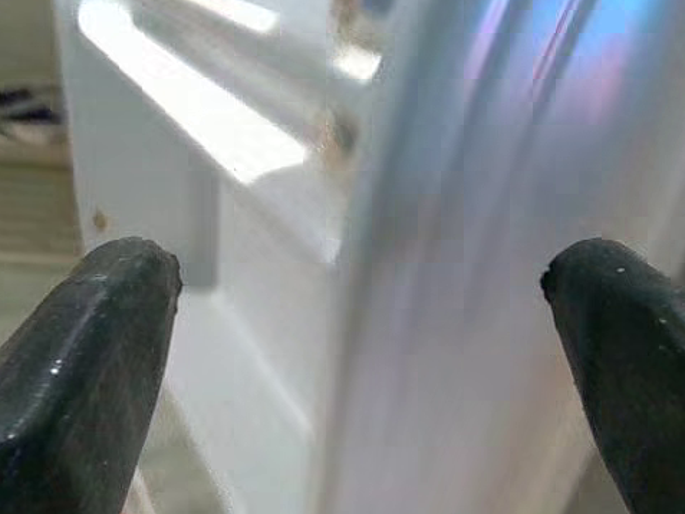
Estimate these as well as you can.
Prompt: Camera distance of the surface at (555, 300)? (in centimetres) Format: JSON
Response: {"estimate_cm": 10.2}

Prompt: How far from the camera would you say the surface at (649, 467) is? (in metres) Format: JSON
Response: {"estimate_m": 0.077}

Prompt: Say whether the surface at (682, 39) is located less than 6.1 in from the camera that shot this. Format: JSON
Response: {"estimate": true}

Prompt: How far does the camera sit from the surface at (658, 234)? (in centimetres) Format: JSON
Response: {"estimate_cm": 13.6}

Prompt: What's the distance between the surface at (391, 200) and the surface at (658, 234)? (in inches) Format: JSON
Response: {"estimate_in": 2.5}

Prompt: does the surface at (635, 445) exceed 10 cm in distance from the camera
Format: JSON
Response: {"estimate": false}

